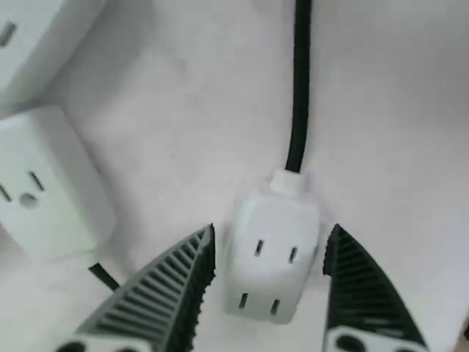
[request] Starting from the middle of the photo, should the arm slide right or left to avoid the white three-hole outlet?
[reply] right
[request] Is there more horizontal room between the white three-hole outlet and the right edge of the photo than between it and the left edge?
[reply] yes
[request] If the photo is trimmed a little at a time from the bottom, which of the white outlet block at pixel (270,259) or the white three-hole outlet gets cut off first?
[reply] the white outlet block
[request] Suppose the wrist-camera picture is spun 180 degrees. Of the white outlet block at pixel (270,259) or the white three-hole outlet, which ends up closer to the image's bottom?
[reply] the white three-hole outlet
